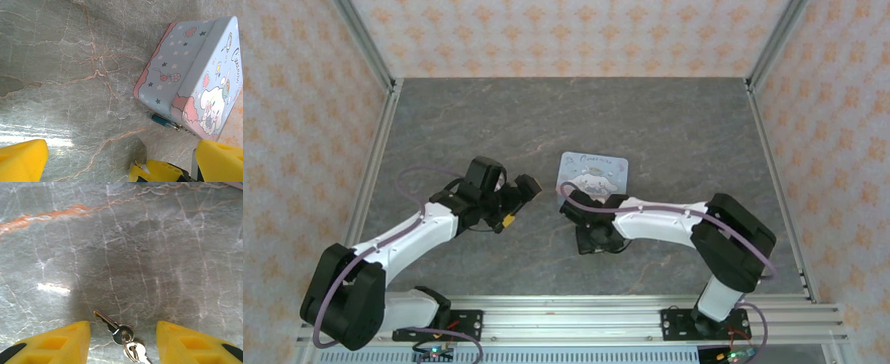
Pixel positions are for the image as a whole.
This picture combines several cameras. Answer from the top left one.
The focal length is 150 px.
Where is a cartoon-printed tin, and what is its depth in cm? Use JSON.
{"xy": [193, 75], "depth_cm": 15.3}
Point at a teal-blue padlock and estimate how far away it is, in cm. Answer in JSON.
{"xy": [161, 121], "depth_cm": 23.3}
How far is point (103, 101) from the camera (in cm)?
17.5
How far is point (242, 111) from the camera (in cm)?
62.7
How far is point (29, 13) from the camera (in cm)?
10.8
